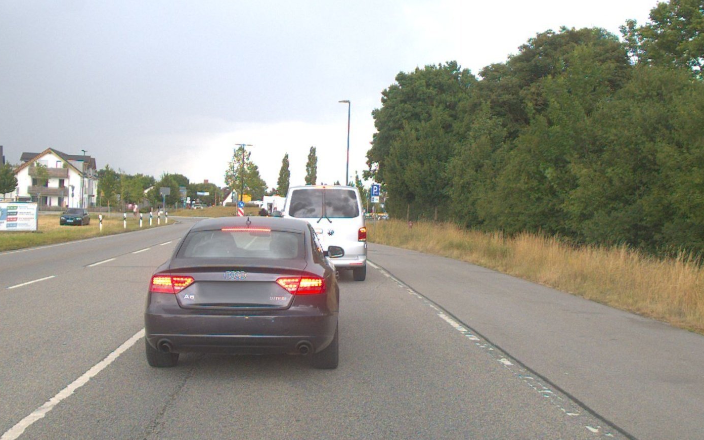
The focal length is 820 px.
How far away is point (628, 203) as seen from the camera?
29.4 meters

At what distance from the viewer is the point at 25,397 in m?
6.50

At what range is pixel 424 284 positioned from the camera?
1712cm

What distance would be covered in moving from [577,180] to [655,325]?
1836 cm

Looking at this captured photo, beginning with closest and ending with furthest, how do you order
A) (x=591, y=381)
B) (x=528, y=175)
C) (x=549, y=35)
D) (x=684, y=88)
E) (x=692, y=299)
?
(x=591, y=381)
(x=692, y=299)
(x=684, y=88)
(x=528, y=175)
(x=549, y=35)

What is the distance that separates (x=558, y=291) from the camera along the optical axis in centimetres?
1772

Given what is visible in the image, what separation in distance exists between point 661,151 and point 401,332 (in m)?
14.2

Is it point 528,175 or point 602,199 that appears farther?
point 528,175

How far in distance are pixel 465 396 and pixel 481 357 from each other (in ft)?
5.68

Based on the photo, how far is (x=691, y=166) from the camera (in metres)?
22.1

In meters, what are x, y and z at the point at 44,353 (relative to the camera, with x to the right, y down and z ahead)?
(-3.17, 1.32, 8.38)

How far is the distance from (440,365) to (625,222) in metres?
19.7

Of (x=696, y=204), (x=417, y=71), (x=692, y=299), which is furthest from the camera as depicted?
(x=417, y=71)

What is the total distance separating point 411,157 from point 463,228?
21.0m

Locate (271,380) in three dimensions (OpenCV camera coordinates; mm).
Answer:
(-702, 1328, 7123)

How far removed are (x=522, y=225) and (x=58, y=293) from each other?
73.9 ft

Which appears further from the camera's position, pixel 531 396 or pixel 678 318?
pixel 678 318

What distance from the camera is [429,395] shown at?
6861 mm

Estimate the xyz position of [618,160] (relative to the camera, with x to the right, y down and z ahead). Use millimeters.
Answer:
(8902, -1916, 27471)

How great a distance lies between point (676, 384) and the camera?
7.74 meters

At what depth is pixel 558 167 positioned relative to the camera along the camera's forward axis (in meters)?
32.3

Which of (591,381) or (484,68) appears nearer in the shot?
(591,381)

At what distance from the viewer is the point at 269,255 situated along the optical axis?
715 cm
